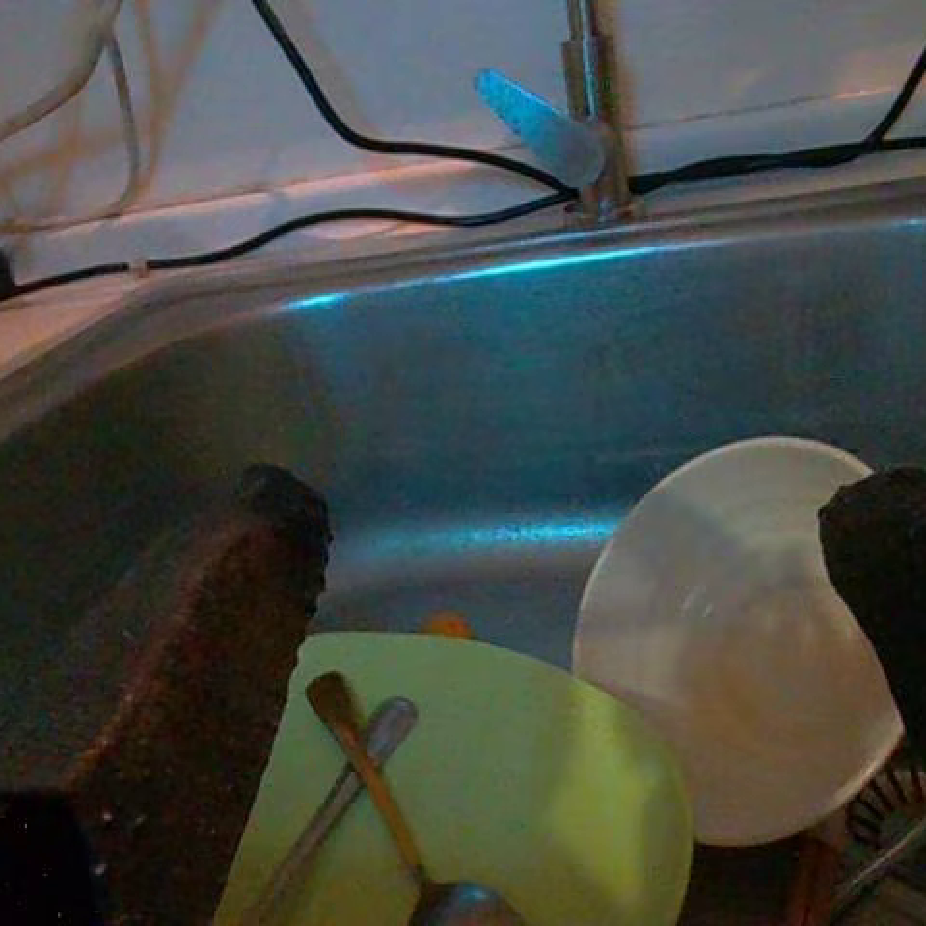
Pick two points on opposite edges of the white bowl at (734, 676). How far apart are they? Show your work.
Physical size ≈ 15.5 cm
Endpoints: (706, 455), (756, 843)
Apparent size = sqrt((756 - 706)^2 + (843 - 455)^2) = 391 px
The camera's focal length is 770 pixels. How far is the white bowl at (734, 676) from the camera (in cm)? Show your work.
Distance from the camera = focal length * physical size / apparent size = 770 * 15.5 / 391 = 30.5 cm
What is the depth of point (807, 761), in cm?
27.9
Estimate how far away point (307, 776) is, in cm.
32.9
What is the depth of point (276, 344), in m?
0.402
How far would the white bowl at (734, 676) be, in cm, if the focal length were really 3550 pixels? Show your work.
Distance from the camera = focal length * physical size / apparent size = 3550 * 15.5 / 391 = 140.7 cm
